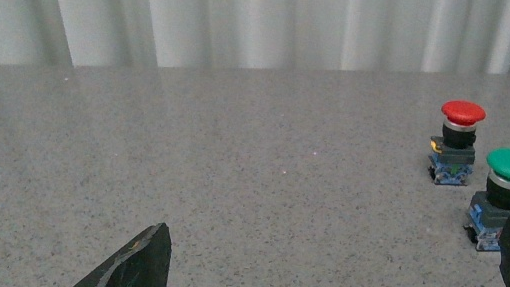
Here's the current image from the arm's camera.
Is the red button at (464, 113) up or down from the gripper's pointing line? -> Move the gripper down.
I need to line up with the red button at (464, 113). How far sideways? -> Just about 14.4 cm right.
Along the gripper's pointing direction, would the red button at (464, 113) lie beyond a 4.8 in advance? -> yes
